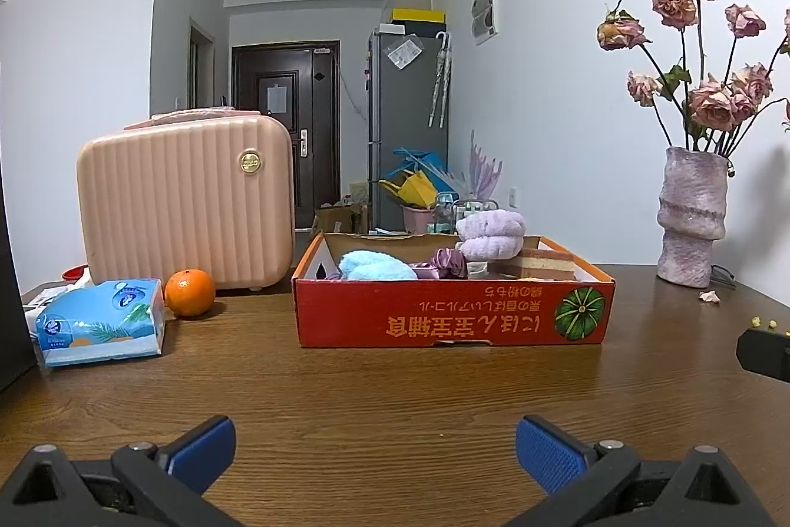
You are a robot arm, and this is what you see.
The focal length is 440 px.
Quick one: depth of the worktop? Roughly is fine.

0.36 m

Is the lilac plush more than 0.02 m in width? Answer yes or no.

yes

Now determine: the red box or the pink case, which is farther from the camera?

the pink case

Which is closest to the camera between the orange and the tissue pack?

the tissue pack

